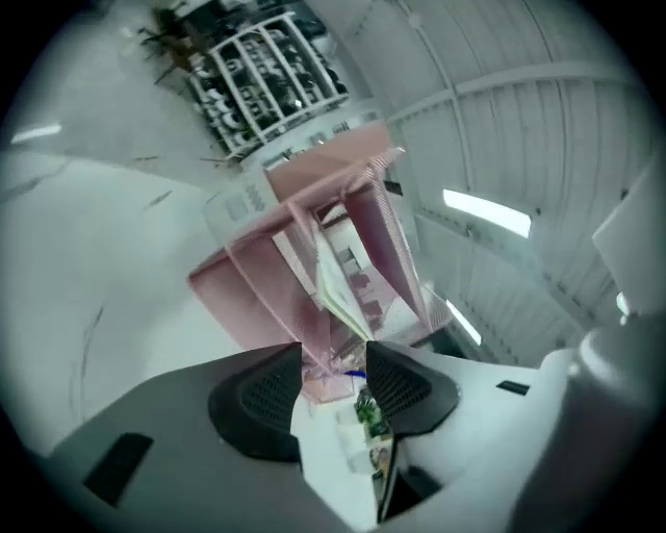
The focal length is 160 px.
(1) Is the organizer seen at (x=250, y=280) more than 0.3m from where the picture was taken? Answer yes or no.
Solution: no
(2) how far away is the point at (x=452, y=270) from the camera in this shot
A rough figure will do. Reply in plain English.
Solution: From the lens, the point at (x=452, y=270) is about 3.1m away.
(3) Is the point at (x=430, y=253) further back in the scene than the point at (x=357, y=131)? Answer yes or no.
Solution: yes
